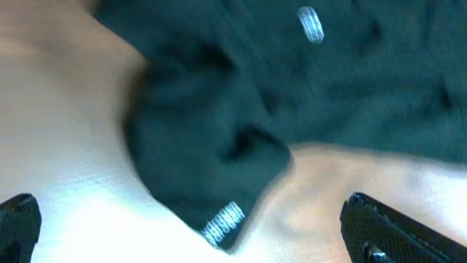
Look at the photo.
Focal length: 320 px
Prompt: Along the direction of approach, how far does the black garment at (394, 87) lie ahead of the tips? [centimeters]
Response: 28.4 cm

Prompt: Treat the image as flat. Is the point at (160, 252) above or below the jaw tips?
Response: below

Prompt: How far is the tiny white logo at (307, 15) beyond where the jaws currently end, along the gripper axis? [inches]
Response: 11.1 in

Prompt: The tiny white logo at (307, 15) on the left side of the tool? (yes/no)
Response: no

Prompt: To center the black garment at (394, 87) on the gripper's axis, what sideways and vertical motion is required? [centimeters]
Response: right by 24.5 cm and down by 8.9 cm

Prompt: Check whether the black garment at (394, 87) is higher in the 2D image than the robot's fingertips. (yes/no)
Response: yes

